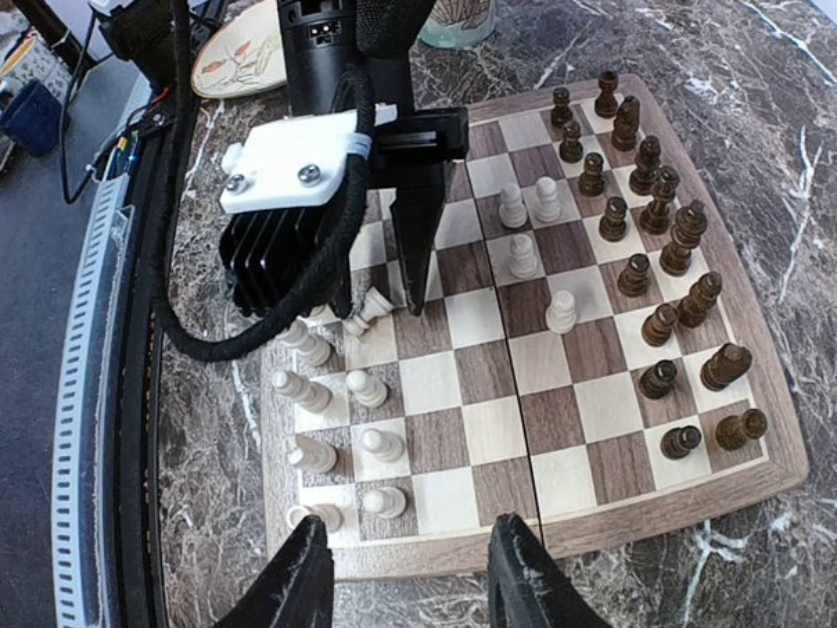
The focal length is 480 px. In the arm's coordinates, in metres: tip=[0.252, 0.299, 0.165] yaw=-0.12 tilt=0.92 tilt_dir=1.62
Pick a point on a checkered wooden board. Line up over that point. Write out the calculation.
Checkered wooden board: pixel (521, 419)
Spot straight below the gripper: (468, 523)
Gap right in the picture ≈ 0.027 m
Gap up in the picture ≈ 0.050 m
Picture right, in the arm's axes = (cos(yaw), sin(yaw)) = (cos(-0.12), sin(-0.12)) = (0.993, -0.120)
Picture up, in the arm's axes = (-sin(yaw), cos(yaw)) = (0.120, 0.993)
Move = gap right × picture right + gap up × picture up = 0.027 × (0.993, -0.120) + 0.050 × (0.120, 0.993) = (0.033, 0.046) m
Target = tip + move = (0.252, 0.299) + (0.033, 0.046) = (0.285, 0.345) m
Distance to move = √(0.033² + 0.046²) = 0.057 m
Lined up before moving (within 0.02 m)? 0.057 ≥ 0.02, so no
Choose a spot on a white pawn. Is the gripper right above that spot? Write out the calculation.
White pawn: pixel (370, 391)
Spot straight below the gripper: (468, 523)
Gap right in the picture ≈ -0.045 m
Gap up in the picture ≈ 0.065 m
Picture right, in the arm's axes = (cos(yaw), sin(yaw)) = (cos(-0.12), sin(-0.12)) = (0.993, -0.120)
Picture up, in the arm's axes = (-sin(yaw), cos(yaw)) = (0.120, 0.993)
Move = gap right × picture right + gap up × picture up = -0.045 × (0.993, -0.120) + 0.065 × (0.120, 0.993) = (-0.037, 0.070) m
Target = tip + move = (0.252, 0.299) + (-0.037, 0.070) = (0.215, 0.369) m
Distance to move = √((-0.037)² + 0.070²) = 0.079 m
Lined up (within 0.02 m)? 0.079 ≥ 0.02, so no
